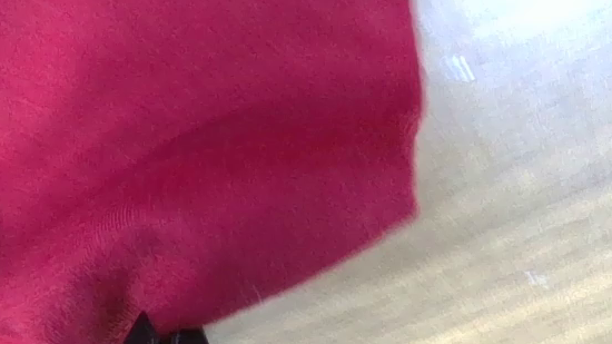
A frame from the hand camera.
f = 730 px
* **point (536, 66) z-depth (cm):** 13.6
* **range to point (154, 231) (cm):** 14.1
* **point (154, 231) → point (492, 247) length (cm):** 6.9
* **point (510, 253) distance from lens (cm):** 15.5
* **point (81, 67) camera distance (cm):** 13.3
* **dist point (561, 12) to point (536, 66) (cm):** 1.0
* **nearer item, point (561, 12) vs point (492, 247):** point (561, 12)
